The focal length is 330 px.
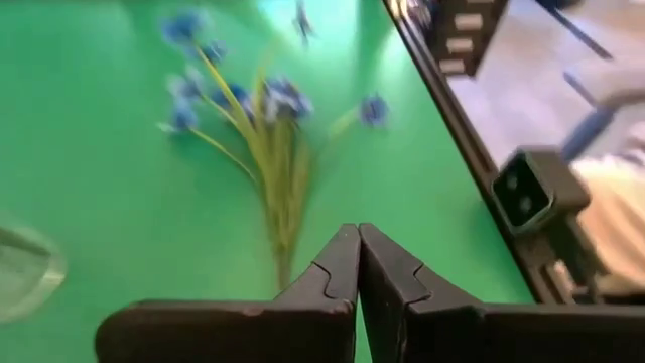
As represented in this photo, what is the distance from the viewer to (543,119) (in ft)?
4.275

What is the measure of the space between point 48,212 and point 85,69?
0.196 metres

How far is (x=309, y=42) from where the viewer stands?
398 mm

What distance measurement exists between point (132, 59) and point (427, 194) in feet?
1.168

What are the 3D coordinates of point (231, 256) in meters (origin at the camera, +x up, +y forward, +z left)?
(-0.050, 0.226, 0.065)

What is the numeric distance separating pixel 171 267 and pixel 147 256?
0.82 inches

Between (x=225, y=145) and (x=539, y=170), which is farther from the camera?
(x=225, y=145)

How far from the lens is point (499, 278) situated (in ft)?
0.723

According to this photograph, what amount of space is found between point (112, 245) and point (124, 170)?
71 millimetres

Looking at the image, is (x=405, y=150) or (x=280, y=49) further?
(x=280, y=49)

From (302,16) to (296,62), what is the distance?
0.363ft

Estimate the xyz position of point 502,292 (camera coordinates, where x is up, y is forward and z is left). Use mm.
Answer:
(-72, 215, -117)

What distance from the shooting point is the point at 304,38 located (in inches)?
15.87

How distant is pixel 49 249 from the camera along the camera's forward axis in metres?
0.214

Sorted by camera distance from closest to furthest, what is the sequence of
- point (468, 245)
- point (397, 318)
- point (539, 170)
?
point (397, 318) → point (539, 170) → point (468, 245)

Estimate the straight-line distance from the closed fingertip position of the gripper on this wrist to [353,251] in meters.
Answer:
0.025

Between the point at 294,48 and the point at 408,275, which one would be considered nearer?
the point at 408,275

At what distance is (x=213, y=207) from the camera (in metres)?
0.251

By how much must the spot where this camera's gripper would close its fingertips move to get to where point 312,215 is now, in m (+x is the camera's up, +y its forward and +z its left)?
(-0.004, 0.139, 0.020)

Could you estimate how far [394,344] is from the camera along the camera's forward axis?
0.207 feet

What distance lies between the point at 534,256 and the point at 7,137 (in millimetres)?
447

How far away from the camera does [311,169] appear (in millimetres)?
275

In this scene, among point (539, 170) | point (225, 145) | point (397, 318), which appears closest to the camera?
point (397, 318)

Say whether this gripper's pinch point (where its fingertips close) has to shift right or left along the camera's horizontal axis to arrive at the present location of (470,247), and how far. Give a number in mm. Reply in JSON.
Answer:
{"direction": "right", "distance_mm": 94}

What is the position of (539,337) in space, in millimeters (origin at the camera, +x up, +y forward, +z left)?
(-16, 35, -23)

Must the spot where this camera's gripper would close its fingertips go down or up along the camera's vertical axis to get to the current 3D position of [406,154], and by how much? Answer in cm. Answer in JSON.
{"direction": "up", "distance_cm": 4.5}

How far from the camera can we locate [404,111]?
323mm
